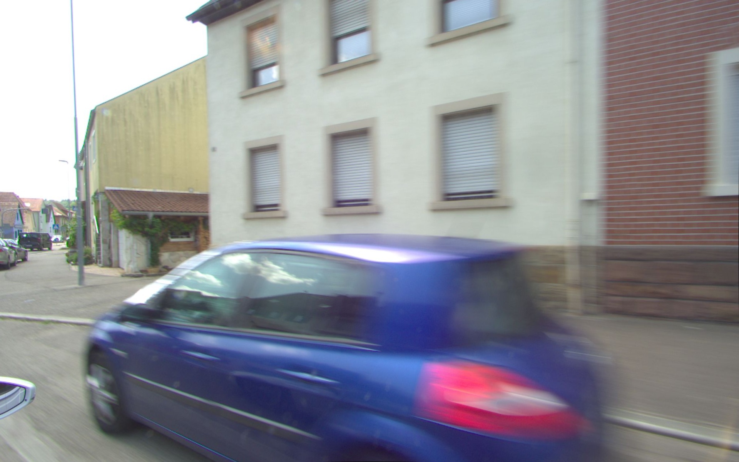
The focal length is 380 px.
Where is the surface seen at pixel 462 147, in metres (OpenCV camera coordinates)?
(1.69, -1.60, 6.94)

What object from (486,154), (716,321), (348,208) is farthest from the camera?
(348,208)

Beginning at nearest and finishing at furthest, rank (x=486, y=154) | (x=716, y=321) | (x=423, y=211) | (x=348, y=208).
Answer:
(x=716, y=321), (x=486, y=154), (x=423, y=211), (x=348, y=208)

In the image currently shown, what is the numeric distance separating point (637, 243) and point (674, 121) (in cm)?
169

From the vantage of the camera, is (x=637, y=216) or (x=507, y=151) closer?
(x=637, y=216)

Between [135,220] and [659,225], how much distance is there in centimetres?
1433

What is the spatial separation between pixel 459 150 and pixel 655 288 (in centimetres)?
363

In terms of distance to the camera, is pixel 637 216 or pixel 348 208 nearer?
pixel 637 216

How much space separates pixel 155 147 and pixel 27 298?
11127mm

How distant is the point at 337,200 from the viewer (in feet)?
27.4

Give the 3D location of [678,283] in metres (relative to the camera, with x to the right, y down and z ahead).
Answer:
(4.27, 0.61, 5.23)

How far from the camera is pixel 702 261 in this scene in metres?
5.10

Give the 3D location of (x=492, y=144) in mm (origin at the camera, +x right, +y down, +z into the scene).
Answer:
(2147, -1589, 6650)

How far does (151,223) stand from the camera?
521 inches

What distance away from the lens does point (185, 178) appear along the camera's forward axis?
1906cm

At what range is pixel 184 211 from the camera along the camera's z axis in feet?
45.5

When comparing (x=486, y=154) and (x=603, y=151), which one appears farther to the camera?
(x=486, y=154)

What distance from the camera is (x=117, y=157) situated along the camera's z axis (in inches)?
679

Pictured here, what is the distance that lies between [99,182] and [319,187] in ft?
46.3

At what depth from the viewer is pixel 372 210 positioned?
25.0ft

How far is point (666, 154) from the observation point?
5327 millimetres

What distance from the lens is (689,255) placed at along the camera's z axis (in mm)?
5162

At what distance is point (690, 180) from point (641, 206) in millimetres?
642
